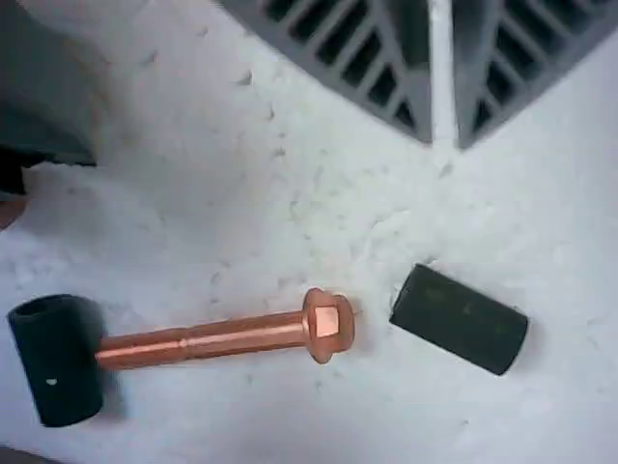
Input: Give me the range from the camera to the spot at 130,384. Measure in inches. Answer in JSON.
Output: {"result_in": 8.0}
